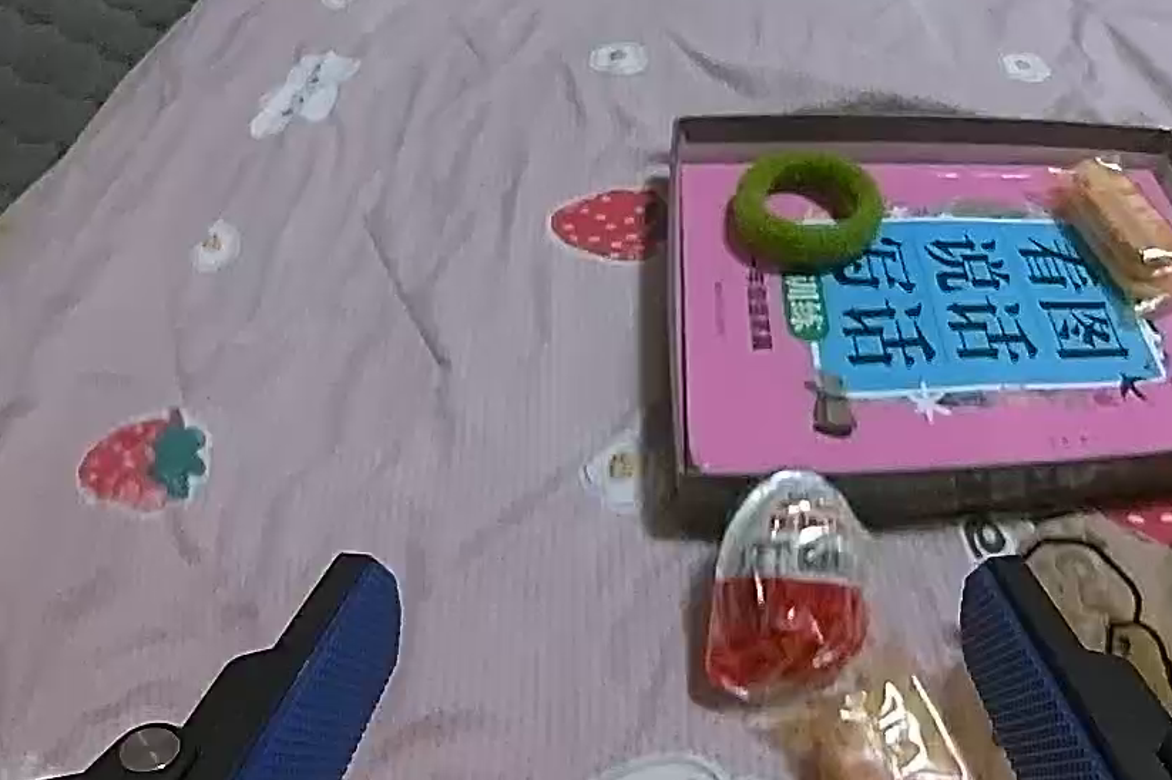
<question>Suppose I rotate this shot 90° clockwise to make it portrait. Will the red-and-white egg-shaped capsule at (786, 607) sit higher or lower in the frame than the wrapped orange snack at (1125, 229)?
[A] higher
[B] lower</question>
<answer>A</answer>
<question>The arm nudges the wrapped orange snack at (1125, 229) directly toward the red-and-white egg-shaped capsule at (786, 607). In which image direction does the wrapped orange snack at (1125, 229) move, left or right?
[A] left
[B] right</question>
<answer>A</answer>
